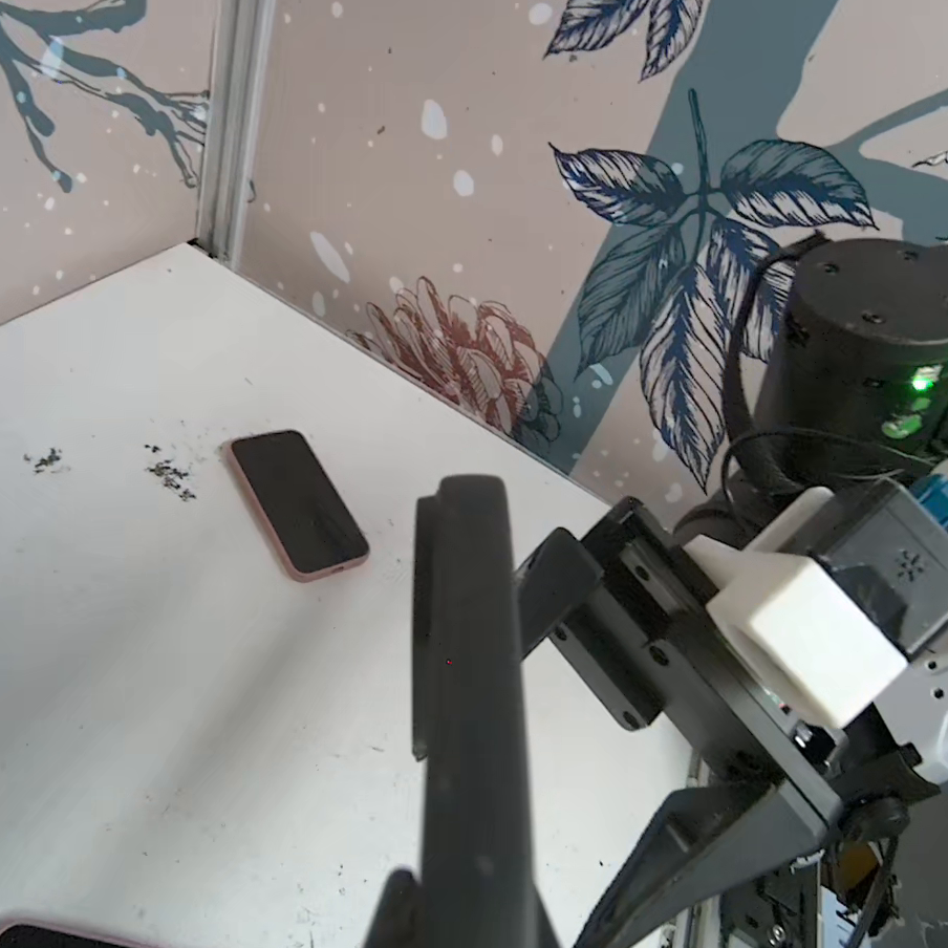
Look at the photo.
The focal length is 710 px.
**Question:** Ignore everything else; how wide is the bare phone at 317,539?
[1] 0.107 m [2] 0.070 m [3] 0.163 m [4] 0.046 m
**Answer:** 2

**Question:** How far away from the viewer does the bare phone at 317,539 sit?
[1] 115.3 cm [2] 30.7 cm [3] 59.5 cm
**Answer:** 3

